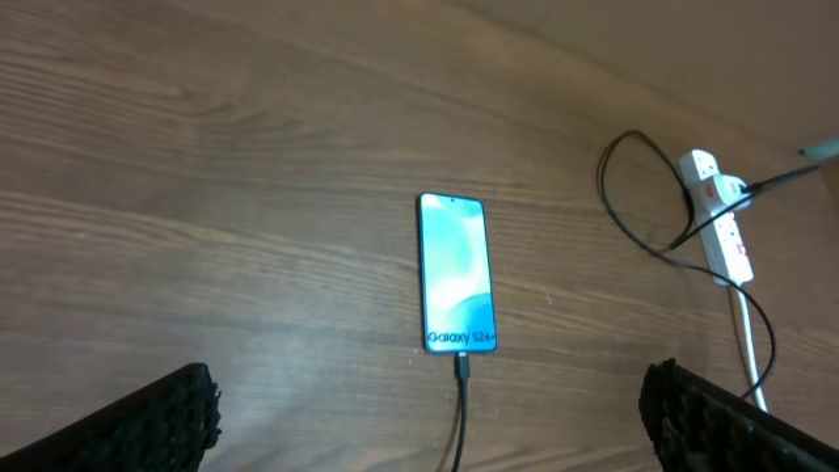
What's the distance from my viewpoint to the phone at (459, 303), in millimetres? Approx. 408 millimetres
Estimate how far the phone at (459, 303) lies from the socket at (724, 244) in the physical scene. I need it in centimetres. Approx. 43.9 centimetres
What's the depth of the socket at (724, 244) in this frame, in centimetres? Approx. 59.7 centimetres
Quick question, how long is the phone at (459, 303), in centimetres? Approx. 15.7 centimetres
